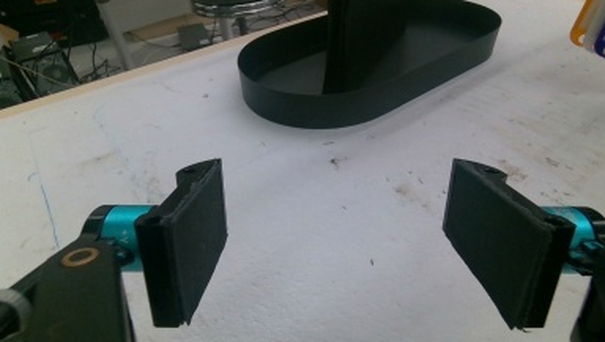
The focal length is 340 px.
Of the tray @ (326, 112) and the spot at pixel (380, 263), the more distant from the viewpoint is the tray @ (326, 112).
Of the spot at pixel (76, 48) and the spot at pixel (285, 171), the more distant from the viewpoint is the spot at pixel (76, 48).
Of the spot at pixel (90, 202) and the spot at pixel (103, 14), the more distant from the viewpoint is the spot at pixel (103, 14).
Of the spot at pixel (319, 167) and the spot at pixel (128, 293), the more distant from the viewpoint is the spot at pixel (319, 167).
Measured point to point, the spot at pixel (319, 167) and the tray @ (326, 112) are 49 millimetres apart.
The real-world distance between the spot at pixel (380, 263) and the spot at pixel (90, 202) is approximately 190 millimetres.
